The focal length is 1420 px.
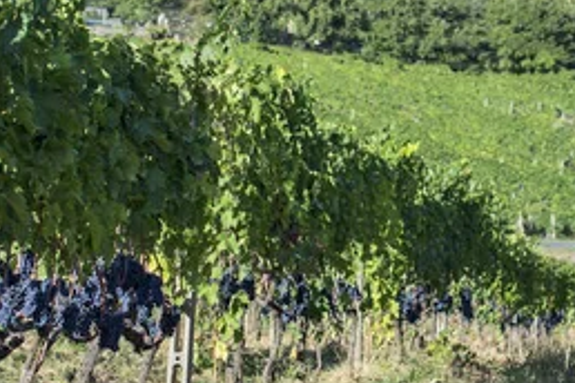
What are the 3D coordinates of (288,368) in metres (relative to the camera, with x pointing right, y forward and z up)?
(0.01, 16.72, -2.08)

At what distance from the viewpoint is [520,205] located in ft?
165

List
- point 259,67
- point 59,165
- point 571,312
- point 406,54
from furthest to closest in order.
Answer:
point 406,54, point 571,312, point 259,67, point 59,165

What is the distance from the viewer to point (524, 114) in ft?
209

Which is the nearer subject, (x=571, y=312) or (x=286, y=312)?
(x=286, y=312)

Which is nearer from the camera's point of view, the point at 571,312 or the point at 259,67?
the point at 259,67

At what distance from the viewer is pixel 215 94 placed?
33.0 ft

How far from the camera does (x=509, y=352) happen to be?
2503cm

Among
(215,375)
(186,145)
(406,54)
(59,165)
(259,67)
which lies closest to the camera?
(59,165)

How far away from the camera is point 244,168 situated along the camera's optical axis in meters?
11.1

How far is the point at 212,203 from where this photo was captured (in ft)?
36.6

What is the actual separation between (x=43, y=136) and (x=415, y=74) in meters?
64.0

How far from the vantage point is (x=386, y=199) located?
15386 mm

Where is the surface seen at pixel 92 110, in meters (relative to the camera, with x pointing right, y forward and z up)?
(-1.09, 7.94, 0.46)

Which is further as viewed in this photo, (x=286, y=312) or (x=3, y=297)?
(x=286, y=312)

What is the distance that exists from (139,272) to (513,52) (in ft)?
235

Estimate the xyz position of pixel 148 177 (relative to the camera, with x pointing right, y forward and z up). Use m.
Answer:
(-0.84, 8.55, 0.09)

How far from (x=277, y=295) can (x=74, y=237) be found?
581 cm

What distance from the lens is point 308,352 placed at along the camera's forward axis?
66.4ft

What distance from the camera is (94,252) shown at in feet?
26.2

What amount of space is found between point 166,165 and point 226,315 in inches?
135

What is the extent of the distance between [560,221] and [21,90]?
45.8 m

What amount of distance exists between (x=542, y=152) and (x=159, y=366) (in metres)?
44.5
